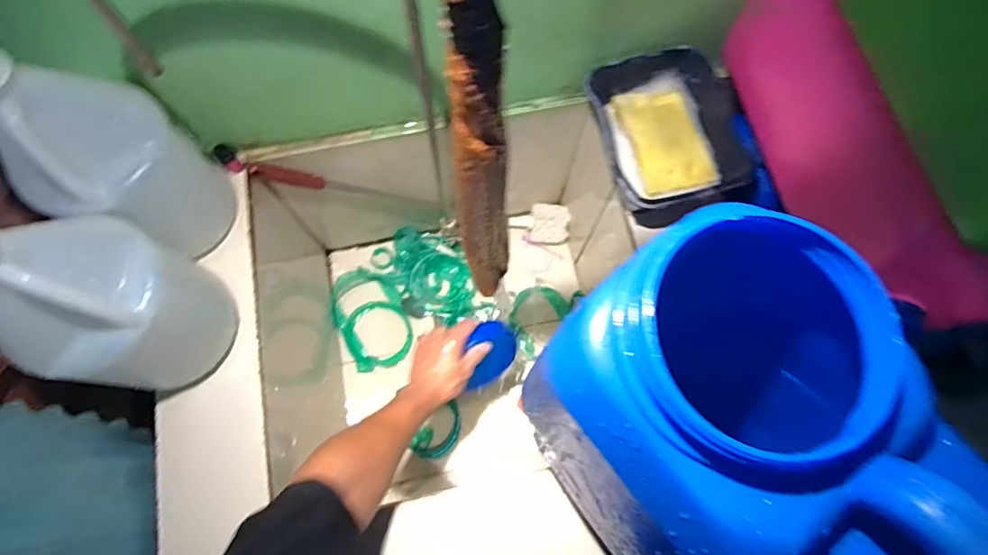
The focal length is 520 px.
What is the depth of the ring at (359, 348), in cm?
99.8
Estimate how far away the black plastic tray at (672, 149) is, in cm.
66.6
